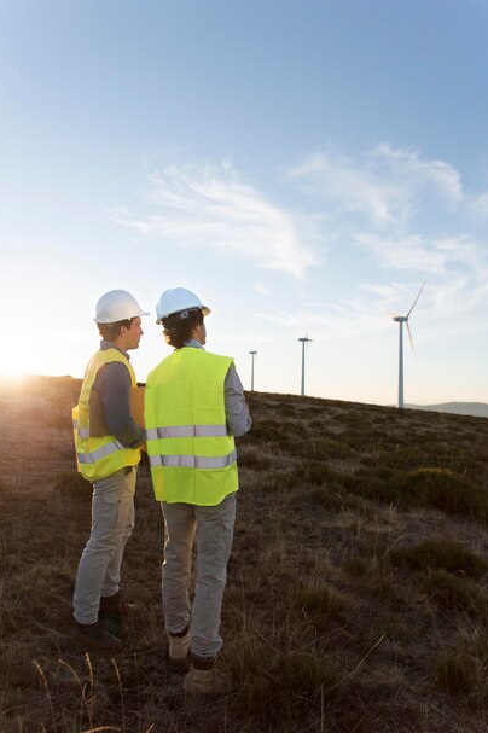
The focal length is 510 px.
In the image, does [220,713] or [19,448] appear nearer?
[220,713]

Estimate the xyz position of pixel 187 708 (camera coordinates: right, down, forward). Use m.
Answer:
(-0.35, 2.13, 3.14)

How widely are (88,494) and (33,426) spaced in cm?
643

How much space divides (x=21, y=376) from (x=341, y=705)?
98.3ft

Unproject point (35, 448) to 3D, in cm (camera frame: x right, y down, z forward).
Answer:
(-422, 167, 1025)

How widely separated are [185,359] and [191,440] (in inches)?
20.9

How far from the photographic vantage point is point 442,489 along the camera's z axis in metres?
9.04

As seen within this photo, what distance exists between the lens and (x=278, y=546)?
605 cm

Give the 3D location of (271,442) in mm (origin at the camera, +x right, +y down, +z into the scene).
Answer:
(721, 2031, 13448)

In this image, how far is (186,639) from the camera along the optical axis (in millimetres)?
3628

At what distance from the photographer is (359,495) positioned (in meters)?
8.96

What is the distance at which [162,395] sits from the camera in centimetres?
342

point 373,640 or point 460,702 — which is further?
point 373,640

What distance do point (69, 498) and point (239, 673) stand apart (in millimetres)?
4414

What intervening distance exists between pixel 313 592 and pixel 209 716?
1724 mm

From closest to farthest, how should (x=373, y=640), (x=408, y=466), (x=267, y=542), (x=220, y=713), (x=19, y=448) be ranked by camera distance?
1. (x=220, y=713)
2. (x=373, y=640)
3. (x=267, y=542)
4. (x=19, y=448)
5. (x=408, y=466)

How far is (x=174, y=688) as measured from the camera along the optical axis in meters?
3.35

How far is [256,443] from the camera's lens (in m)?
13.5

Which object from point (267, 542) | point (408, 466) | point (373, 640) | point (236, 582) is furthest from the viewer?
point (408, 466)

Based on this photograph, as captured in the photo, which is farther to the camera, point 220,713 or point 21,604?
point 21,604

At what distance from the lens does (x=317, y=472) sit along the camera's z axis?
32.0ft

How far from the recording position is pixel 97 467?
3754mm

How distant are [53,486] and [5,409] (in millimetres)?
8746
